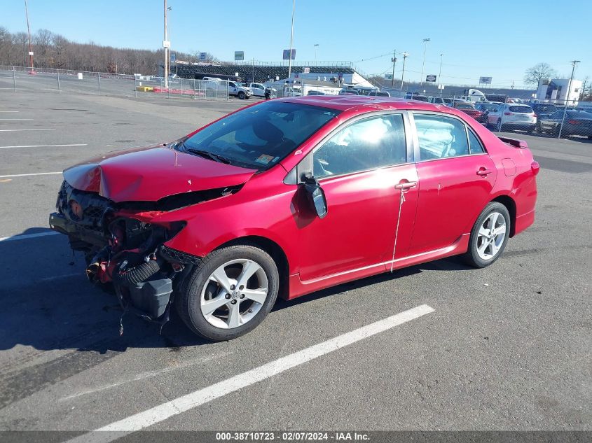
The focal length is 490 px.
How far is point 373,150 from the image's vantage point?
4102 millimetres

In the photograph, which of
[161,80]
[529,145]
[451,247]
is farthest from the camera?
[161,80]

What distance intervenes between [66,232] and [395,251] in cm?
273

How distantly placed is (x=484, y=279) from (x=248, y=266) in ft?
9.02

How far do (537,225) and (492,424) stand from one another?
16.7 feet

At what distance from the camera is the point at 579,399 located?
10.1 ft

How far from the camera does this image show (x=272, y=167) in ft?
11.8

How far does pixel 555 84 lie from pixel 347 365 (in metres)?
71.1

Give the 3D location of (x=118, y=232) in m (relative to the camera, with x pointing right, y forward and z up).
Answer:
(-1.23, 3.37, -0.08)

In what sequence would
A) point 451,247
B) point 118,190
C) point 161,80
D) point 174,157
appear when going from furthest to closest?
point 161,80 → point 451,247 → point 174,157 → point 118,190

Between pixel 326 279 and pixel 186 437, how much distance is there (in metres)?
1.70

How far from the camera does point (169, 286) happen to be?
3109 millimetres

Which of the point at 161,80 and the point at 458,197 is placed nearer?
the point at 458,197

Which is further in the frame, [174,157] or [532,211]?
[532,211]

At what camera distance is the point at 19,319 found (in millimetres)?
3645

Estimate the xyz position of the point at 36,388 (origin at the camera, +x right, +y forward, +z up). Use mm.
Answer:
(-1550, 2902, -994)

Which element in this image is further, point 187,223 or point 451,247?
point 451,247

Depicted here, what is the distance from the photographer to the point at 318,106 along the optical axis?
4.32 m

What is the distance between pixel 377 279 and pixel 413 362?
145 centimetres

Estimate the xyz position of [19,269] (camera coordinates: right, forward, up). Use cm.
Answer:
(-256, 450, -45)

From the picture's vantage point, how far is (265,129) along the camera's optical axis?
14.0 feet

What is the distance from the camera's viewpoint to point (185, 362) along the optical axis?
10.7ft

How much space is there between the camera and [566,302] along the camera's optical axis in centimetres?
455
